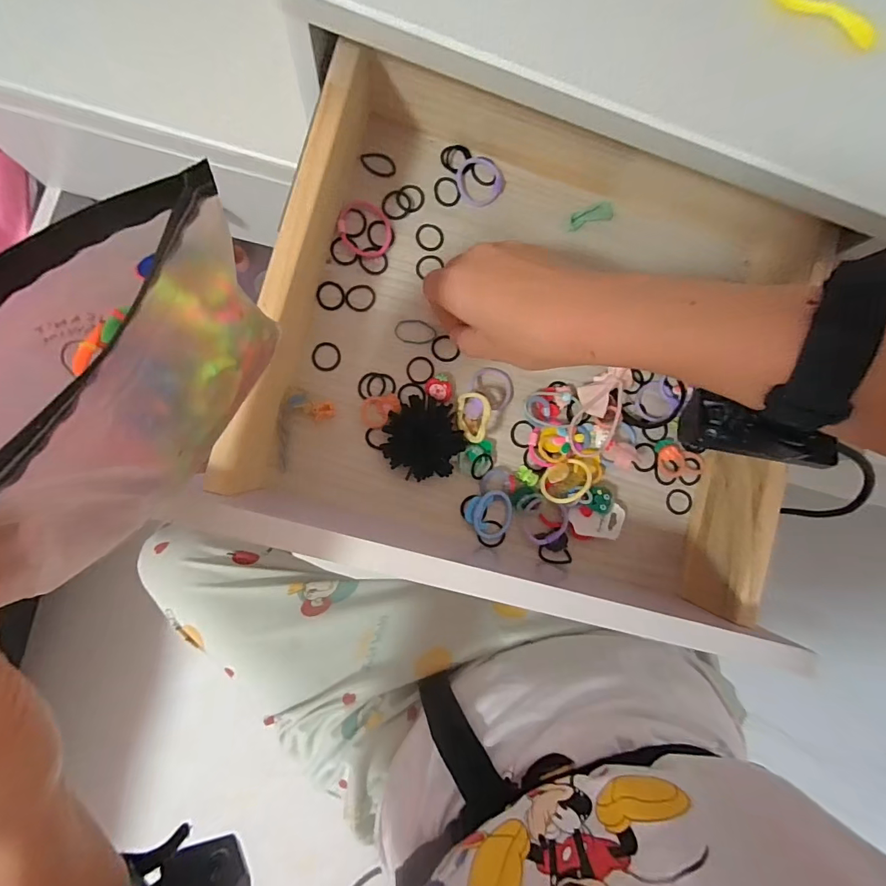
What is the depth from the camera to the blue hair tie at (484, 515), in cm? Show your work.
Opposite edges: (489, 491), (489, 545)
True size across the line of sight ≈ 4.0 cm
Size in the image = 545 - 491 = 54 px
Focal length ≈ 440 px
Depth = focal length · true size / size in the image = 440 · 4.0 / 54 = 32.6 cm
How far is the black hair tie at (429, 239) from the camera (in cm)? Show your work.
Opposite edges: (415, 237), (444, 237)
True size across the line of sight ≈ 2.1 cm
Size in the image = 444 - 415 = 29 px
Depth = focal length · true size / size in the image = 440 · 2.1 / 29 = 31.9 cm
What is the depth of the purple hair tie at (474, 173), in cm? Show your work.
Opposite edges: (481, 156), (481, 207)
True size across the line of sight ≈ 3.9 cm
Size in the image = 207 - 156 = 51 px
Depth = focal length · true size / size in the image = 440 · 3.9 / 51 = 33.6 cm
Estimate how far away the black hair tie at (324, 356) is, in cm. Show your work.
Opposite edges: (310, 356), (341, 356)
True size across the line of sight ≈ 2.2 cm
Size in the image = 341 - 310 = 31 px
Depth = focal length · true size / size in the image = 440 · 2.2 / 31 = 31.2 cm
